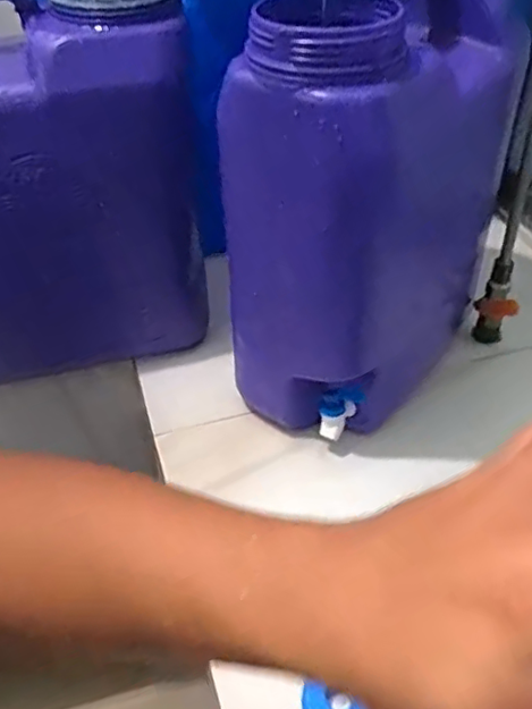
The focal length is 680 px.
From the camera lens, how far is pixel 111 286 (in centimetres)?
84.6

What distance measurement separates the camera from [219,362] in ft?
2.78

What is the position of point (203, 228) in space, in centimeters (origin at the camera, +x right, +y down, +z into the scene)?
(-7.5, -15.1, 80.3)

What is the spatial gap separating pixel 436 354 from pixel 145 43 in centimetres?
45.6

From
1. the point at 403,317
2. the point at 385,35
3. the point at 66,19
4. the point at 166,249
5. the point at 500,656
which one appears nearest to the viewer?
the point at 500,656

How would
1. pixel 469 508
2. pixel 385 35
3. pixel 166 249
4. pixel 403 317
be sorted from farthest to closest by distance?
pixel 166 249 > pixel 403 317 > pixel 385 35 > pixel 469 508

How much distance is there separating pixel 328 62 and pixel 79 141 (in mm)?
326

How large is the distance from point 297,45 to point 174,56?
0.724 ft

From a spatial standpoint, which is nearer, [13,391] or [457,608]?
[457,608]

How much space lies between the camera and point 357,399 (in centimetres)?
68.7

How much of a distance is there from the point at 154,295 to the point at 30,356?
0.20m

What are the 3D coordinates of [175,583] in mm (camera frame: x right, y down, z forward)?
(-38, 95, 281)

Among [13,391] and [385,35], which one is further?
[13,391]

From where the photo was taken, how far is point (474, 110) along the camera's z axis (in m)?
0.62

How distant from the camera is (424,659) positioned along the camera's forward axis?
0.679 ft

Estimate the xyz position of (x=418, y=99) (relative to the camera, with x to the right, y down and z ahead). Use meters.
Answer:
(0.125, -0.211, 0.558)

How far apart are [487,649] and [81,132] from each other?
25.05 inches

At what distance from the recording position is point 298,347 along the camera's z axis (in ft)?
2.26

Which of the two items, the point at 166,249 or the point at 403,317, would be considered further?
the point at 166,249

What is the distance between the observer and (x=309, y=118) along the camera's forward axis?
49.7 centimetres

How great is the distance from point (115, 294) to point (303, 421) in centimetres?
29.8

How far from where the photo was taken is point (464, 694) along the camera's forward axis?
19.8 centimetres

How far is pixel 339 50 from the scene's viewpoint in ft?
1.55
